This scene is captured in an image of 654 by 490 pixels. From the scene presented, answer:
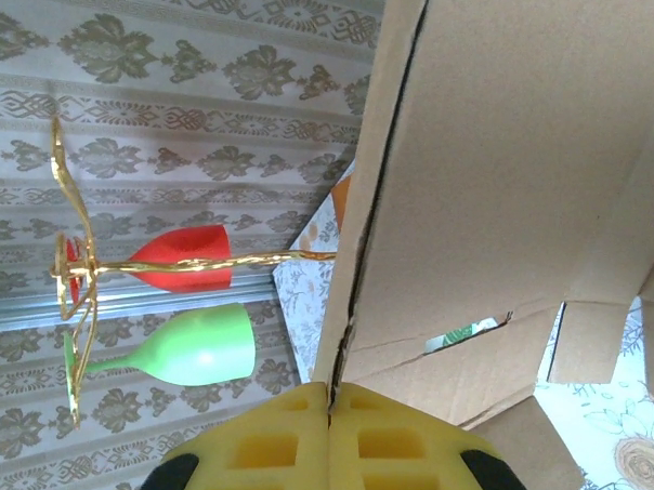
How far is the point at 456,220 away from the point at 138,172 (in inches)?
17.91

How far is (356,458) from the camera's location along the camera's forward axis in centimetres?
6.3

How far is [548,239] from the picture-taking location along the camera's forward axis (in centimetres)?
16.5

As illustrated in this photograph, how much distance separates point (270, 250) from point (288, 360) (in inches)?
8.92

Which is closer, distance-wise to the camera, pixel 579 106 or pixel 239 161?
pixel 579 106

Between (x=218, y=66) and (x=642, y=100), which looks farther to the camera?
(x=218, y=66)

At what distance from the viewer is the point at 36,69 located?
13.71 inches

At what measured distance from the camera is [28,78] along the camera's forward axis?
35.3 centimetres

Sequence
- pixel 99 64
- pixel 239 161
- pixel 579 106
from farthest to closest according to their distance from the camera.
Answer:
pixel 239 161
pixel 99 64
pixel 579 106

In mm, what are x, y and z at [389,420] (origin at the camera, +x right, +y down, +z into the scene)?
(11, 30, 73)

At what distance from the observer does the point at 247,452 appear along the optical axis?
2.76 inches

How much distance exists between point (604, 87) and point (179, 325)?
0.393 metres

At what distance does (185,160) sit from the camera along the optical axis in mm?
501

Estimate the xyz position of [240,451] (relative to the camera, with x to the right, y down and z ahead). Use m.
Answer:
(-0.014, 0.034, 0.068)

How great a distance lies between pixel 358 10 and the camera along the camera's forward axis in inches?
15.17

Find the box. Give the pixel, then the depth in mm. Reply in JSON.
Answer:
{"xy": [515, 147], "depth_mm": 134}

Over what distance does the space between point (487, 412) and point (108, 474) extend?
648 mm

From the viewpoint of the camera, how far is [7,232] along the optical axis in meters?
0.520
